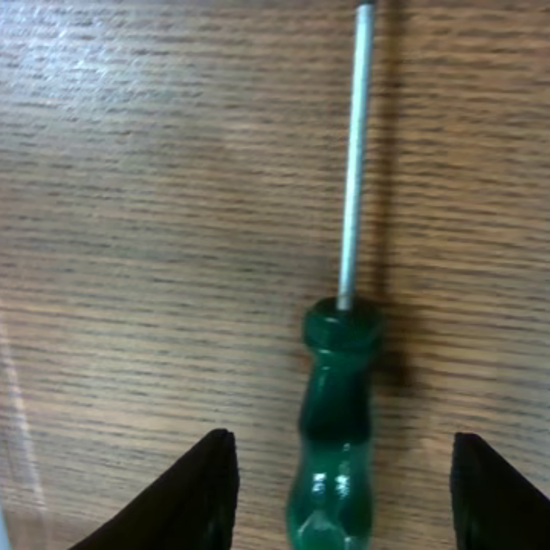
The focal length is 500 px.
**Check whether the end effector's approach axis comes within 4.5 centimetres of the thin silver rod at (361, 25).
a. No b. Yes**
a.

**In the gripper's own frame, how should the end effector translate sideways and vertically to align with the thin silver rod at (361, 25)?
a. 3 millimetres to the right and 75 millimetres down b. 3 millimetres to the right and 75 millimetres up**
b.

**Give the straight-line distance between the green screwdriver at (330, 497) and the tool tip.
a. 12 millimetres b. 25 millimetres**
a.

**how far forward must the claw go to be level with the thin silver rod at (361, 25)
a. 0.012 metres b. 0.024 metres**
b.

